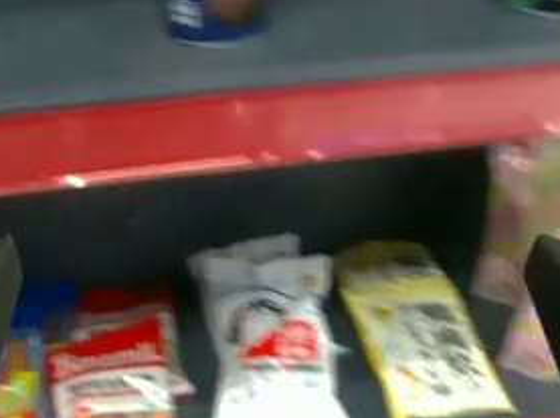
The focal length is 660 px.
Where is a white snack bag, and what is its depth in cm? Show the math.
Position in the image: (267, 285)
Edges: (212, 343), (328, 329)
Apparent size = sqrt((328 - 212)^2 + (343 - 329)^2) = 117 px
Actual size: about 13.6 cm
Depth = focal length * actual size / apparent size = 660 * 13.6 / 117 = 76.7 cm
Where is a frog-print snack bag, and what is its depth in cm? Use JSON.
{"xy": [425, 352], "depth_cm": 76.6}
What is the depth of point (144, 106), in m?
0.354
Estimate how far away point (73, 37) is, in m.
0.424
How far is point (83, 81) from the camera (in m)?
0.371
